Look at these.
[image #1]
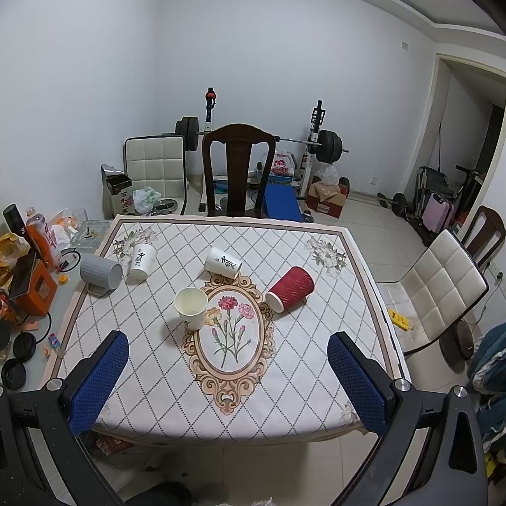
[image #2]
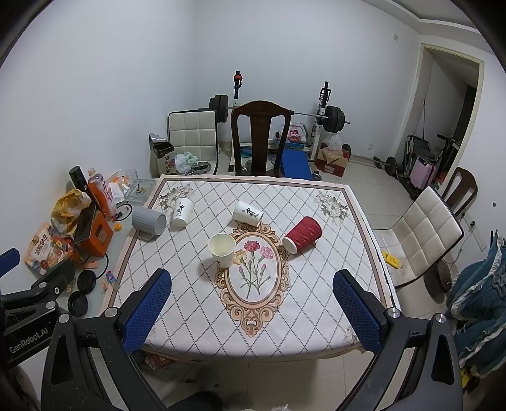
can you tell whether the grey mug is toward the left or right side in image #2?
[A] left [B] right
A
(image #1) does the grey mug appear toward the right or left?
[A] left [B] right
A
